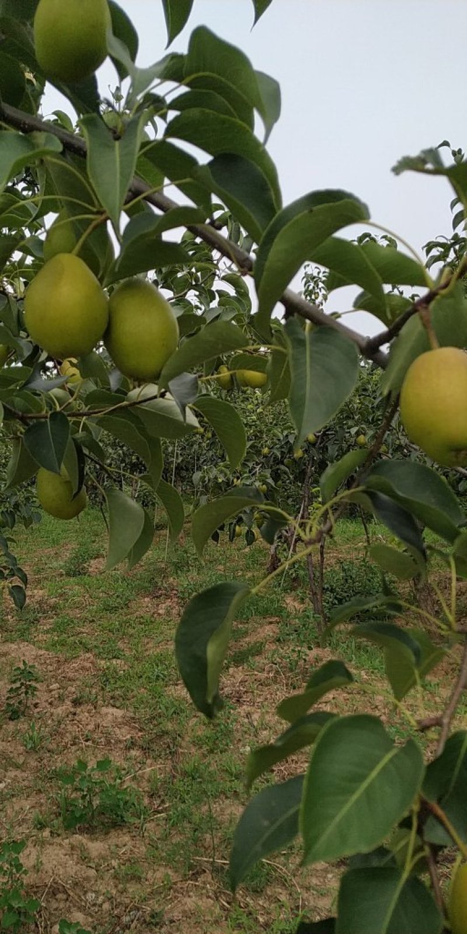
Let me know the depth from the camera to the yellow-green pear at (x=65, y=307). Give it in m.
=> Along the camera's viewing axis, the yellow-green pear at (x=65, y=307) is 0.776 m out.
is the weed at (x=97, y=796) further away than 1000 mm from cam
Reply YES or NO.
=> YES.
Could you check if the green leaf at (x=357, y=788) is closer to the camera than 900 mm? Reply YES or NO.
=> YES.
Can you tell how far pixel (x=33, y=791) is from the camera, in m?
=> The camera sees pixel (x=33, y=791) at a depth of 2.472 m.
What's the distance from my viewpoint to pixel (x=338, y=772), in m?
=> Looking through the camera, pixel (x=338, y=772) is about 0.585 m away.
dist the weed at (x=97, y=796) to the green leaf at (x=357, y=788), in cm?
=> Straight-line distance, the weed at (x=97, y=796) to the green leaf at (x=357, y=788): 202.8 cm.
